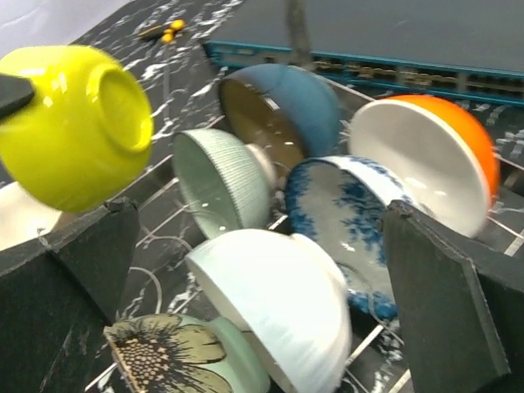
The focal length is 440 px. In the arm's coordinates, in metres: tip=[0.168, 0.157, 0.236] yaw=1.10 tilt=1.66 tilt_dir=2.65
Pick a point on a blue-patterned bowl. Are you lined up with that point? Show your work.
Blue-patterned bowl: pixel (342, 187)
Going straight down, the gripper lands at: (320, 341)
Error right in the image ≈ 0.024 m
Error up in the image ≈ 0.110 m
Image right, in the arm's axes = (cos(yaw), sin(yaw)) = (cos(1.10), sin(1.10)) = (0.454, 0.891)
Image up, in the arm's axes = (-sin(yaw), cos(yaw)) = (-0.891, 0.454)
Move = error right * image right + error up * image up = 0.024 * (0.454, 0.891) + 0.110 * (-0.891, 0.454) = (-0.087, 0.071) m
New position = tip + move = (0.168, 0.157) + (-0.087, 0.071) = (0.081, 0.228) m
Length of the move = sqrt((-0.087)^2 + 0.071^2) = 0.112 m
Lined up (within 0.02 m)? 0.112 >= 0.02, so no
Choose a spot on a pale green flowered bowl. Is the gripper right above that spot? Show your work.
Pale green flowered bowl: pixel (221, 167)
Going straight down, the gripper lands at: (320, 341)
Error right in the image ≈ -0.061 m
Error up in the image ≈ 0.128 m
Image right, in the arm's axes = (cos(yaw), sin(yaw)) = (cos(1.10), sin(1.10)) = (0.454, 0.891)
Image up, in the arm's axes = (-sin(yaw), cos(yaw)) = (-0.891, 0.454)
Move = error right * image right + error up * image up = -0.061 * (0.454, 0.891) + 0.128 * (-0.891, 0.454) = (-0.142, 0.004) m
New position = tip + move = (0.168, 0.157) + (-0.142, 0.004) = (0.026, 0.161) m
Length of the move = sqrt((-0.142)^2 + 0.004^2) = 0.142 m
Lined up (within 0.02 m)? 0.142 >= 0.02, so no
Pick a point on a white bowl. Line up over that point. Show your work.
White bowl: pixel (268, 277)
Going straight down, the gripper lands at: (320, 341)
Error right in the image ≈ -0.022 m
Error up in the image ≈ 0.029 m
Image right, in the arm's axes = (cos(yaw), sin(yaw)) = (cos(1.10), sin(1.10)) = (0.454, 0.891)
Image up, in the arm's axes = (-sin(yaw), cos(yaw)) = (-0.891, 0.454)
Move = error right * image right + error up * image up = -0.022 * (0.454, 0.891) + 0.029 * (-0.891, 0.454) = (-0.036, -0.006) m
New position = tip + move = (0.168, 0.157) + (-0.036, -0.006) = (0.132, 0.151) m
Length of the move = sqrt((-0.036)^2 + (-0.006)^2) = 0.036 m
Lined up already (within 0.02 m)? 0.036 >= 0.02, so no
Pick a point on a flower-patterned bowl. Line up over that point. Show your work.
Flower-patterned bowl: pixel (180, 353)
Going straight down, the gripper lands at: (320, 341)
Error right in the image ≈ -0.076 m
Error up in the image ≈ -0.001 m
Image right, in the arm's axes = (cos(yaw), sin(yaw)) = (cos(1.10), sin(1.10)) = (0.454, 0.891)
Image up, in the arm's axes = (-sin(yaw), cos(yaw)) = (-0.891, 0.454)
Move = error right * image right + error up * image up = -0.076 * (0.454, 0.891) + (-0.001) * (-0.891, 0.454) = (-0.034, -0.068) m
New position = tip + move = (0.168, 0.157) + (-0.034, -0.068) = (0.134, 0.089) m
Length of the move = sqrt((-0.034)^2 + (-0.068)^2) = 0.076 m
Lined up already (within 0.02 m)? 0.076 >= 0.02, so no
